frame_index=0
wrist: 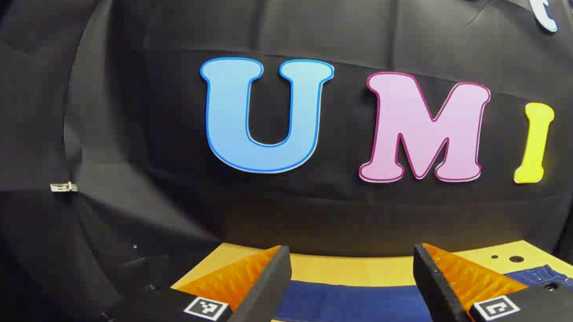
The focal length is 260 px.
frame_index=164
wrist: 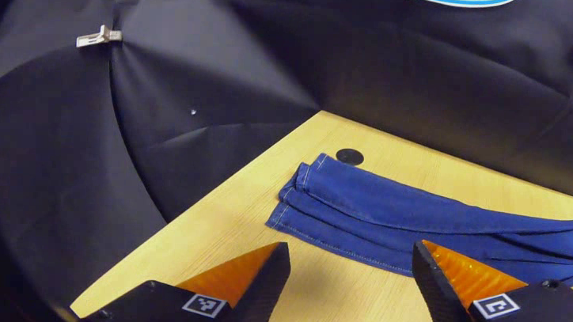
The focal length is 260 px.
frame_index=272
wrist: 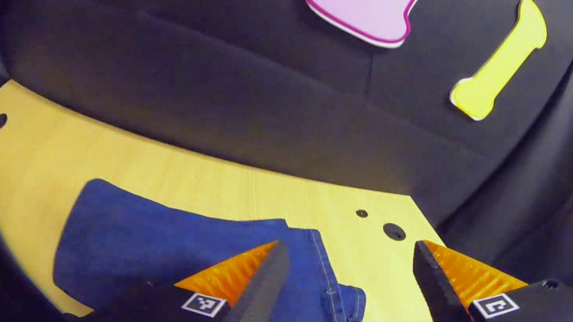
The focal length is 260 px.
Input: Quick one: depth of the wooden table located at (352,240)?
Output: 17.3 inches
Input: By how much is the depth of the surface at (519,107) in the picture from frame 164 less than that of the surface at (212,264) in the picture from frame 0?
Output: 16.9 inches
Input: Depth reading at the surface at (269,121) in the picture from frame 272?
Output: 14.8 inches
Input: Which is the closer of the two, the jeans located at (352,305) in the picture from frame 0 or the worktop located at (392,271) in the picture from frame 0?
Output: The jeans
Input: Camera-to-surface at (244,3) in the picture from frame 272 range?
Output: 9.1 inches
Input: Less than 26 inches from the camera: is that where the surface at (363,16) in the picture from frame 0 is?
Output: Yes
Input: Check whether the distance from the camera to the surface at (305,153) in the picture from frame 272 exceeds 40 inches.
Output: No
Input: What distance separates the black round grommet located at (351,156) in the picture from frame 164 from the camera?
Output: 19.5 inches
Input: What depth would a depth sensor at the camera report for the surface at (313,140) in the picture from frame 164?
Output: 21.0 inches
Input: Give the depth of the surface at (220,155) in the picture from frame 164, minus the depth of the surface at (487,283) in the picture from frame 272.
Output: 21.9 inches
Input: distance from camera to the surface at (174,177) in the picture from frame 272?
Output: 17.2 inches
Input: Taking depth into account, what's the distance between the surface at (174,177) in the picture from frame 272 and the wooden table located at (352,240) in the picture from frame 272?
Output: 13.7 inches
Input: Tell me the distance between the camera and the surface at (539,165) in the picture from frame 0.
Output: 17.3 inches
